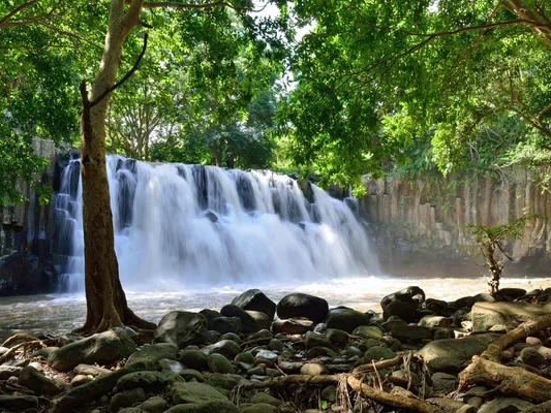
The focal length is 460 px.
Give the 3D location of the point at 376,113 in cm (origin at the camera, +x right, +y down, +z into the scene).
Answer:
(179, -165, 813)

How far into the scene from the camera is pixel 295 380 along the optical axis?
3595 mm

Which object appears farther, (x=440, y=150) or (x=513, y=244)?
(x=513, y=244)

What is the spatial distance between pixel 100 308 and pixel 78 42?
7795 millimetres

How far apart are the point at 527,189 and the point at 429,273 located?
6.52 metres

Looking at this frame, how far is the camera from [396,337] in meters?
5.43

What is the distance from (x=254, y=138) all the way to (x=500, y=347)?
83.9ft

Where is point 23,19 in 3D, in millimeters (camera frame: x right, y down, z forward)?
(-5024, -3737, 9136)

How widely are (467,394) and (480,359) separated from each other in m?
0.32

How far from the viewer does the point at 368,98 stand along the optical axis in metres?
7.92

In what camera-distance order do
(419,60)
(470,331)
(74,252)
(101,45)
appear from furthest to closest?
(74,252), (101,45), (419,60), (470,331)

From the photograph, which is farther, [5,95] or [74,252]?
[74,252]

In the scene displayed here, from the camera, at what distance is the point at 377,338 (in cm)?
555

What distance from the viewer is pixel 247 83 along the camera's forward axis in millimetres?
8466

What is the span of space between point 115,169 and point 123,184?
2.22ft

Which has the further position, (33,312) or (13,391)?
(33,312)

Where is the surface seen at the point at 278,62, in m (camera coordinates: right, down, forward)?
(0.05, -2.56, 8.16)

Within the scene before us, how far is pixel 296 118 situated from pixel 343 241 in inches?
610

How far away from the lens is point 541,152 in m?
15.4

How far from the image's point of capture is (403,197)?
975 inches

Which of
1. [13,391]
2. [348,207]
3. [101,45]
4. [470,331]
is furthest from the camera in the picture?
[348,207]

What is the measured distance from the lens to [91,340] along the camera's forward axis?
4771 millimetres

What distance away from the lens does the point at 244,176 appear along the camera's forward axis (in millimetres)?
21758
